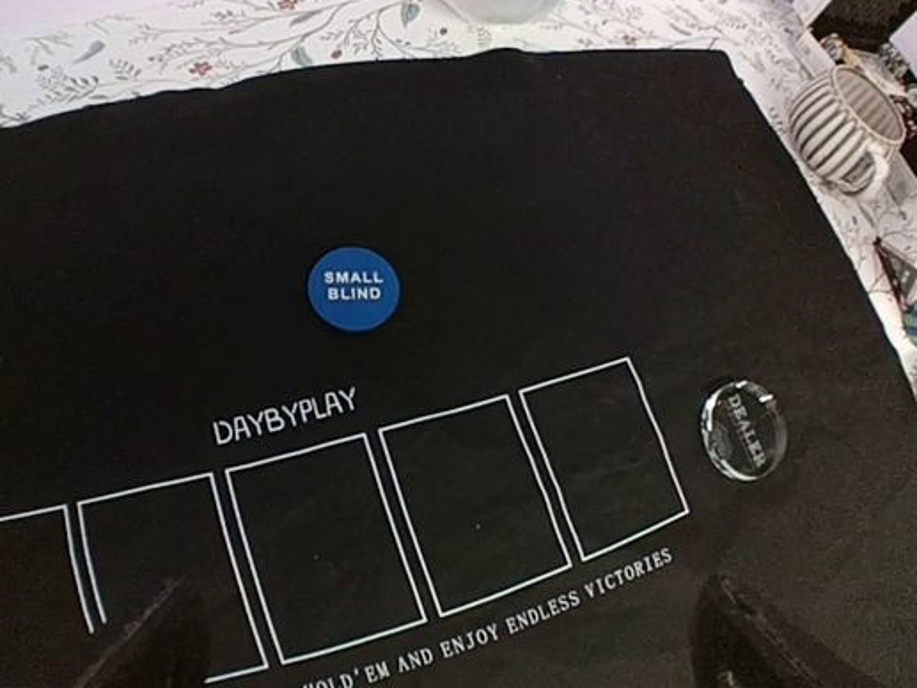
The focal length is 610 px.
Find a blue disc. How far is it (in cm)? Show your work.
Location: (353, 284)
Endpoints: (307, 289), (399, 289)
Size in the image = 399 - 307 = 92 px
Actual size ≈ 4.9 cm
Depth = focal length × actual size / size in the image = 610 × 4.9 / 92 = 32.5 cm
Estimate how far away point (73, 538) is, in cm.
23.5
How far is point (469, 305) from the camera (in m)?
0.328
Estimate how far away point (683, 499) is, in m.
0.306
